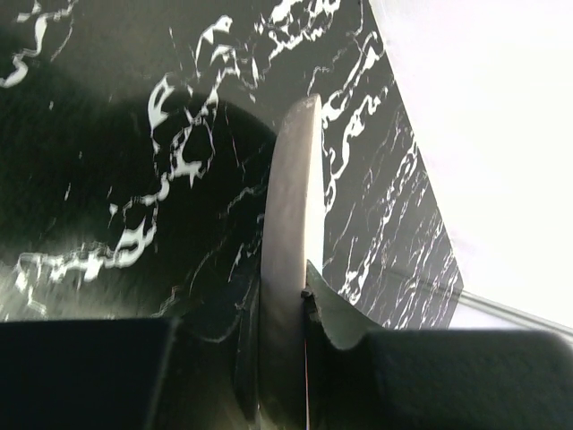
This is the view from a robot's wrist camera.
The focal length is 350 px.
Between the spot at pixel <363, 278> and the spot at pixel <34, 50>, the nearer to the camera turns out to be the spot at pixel <34, 50>.
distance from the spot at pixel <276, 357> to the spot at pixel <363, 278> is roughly 13 inches
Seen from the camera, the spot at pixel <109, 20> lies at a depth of 6 inches.
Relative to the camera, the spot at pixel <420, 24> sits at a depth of 11 inches.
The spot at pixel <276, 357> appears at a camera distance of 4 inches.
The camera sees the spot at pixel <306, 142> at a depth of 5 inches.
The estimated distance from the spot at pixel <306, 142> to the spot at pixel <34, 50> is 4 inches.
